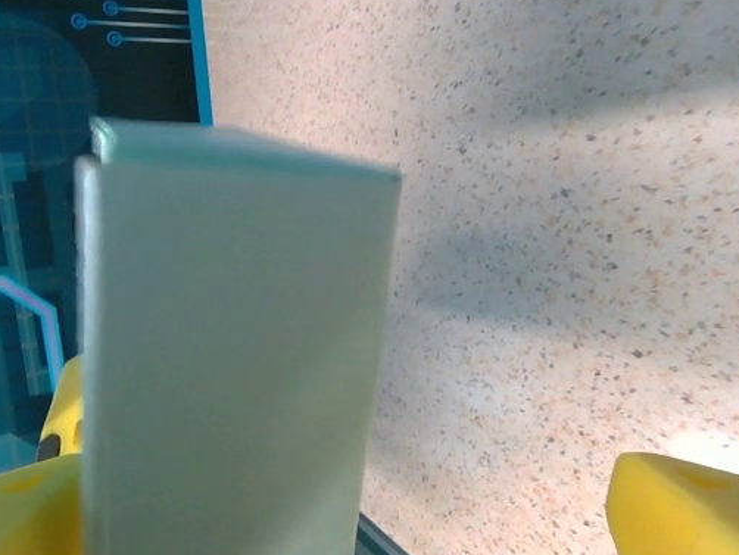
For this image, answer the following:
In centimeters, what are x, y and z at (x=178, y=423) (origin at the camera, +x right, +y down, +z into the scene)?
(-2.4, 1.8, 7.2)

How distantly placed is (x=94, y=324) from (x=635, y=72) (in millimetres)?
220

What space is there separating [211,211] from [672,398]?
8.49 inches

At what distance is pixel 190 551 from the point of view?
79 mm

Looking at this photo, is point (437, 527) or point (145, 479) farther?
point (437, 527)

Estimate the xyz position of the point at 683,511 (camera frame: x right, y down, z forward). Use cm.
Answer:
(4.0, 3.0, 7.5)

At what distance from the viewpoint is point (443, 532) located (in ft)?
1.230

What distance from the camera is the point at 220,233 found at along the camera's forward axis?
6.8 cm

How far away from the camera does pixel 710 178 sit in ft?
0.661

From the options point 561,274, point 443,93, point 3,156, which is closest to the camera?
point 561,274

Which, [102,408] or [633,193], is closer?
[102,408]

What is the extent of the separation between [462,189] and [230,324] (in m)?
0.257

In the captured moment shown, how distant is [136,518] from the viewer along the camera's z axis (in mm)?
73

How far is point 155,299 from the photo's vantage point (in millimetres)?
66

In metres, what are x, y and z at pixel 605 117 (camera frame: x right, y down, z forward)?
(0.095, -0.065, 0.233)

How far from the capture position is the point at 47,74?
67.4 cm

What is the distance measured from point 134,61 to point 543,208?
64.3 cm

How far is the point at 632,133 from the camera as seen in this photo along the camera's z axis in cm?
22.4

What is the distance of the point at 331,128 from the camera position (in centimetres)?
43.3

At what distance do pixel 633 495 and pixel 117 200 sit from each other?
83 millimetres

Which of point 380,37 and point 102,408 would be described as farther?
point 380,37

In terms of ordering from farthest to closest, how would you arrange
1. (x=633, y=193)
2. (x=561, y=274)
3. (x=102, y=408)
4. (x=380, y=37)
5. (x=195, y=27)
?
(x=195, y=27)
(x=380, y=37)
(x=561, y=274)
(x=633, y=193)
(x=102, y=408)
